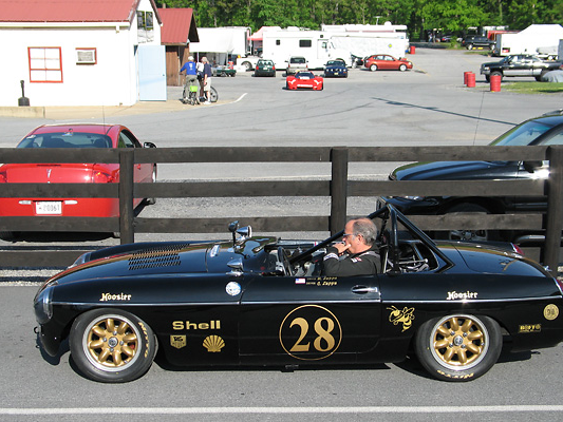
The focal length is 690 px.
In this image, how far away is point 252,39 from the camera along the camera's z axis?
78.1 meters

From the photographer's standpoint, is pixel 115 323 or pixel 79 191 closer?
pixel 115 323

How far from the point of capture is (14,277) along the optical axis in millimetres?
7724

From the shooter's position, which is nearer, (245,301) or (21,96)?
(245,301)

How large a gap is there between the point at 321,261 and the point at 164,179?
9343mm

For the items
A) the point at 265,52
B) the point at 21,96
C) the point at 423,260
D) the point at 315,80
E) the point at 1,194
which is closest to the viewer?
the point at 423,260

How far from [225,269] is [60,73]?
29059 millimetres

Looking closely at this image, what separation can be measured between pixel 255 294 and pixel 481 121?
23.0 metres

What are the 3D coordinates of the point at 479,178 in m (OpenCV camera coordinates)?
(2.37, -0.39, 8.33)

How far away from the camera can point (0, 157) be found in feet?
23.6

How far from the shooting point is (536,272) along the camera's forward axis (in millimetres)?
5153

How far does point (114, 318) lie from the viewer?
482 cm

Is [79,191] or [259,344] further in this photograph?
[79,191]

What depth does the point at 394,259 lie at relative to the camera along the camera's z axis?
4.95 meters

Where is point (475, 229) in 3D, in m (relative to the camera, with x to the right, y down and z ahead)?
(2.01, 0.19, 7.16)

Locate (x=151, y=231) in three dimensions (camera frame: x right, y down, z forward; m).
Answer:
(-1.36, 0.22, 7.25)

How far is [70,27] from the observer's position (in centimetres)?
3082

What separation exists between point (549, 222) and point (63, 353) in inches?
191

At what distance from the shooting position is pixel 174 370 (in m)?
5.13

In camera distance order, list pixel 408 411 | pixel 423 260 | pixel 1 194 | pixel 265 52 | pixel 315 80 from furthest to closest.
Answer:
pixel 265 52 > pixel 315 80 > pixel 1 194 > pixel 423 260 > pixel 408 411

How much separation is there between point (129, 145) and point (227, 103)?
23.1 metres

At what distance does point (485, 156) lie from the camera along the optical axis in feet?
23.6

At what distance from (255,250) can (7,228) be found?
325 centimetres
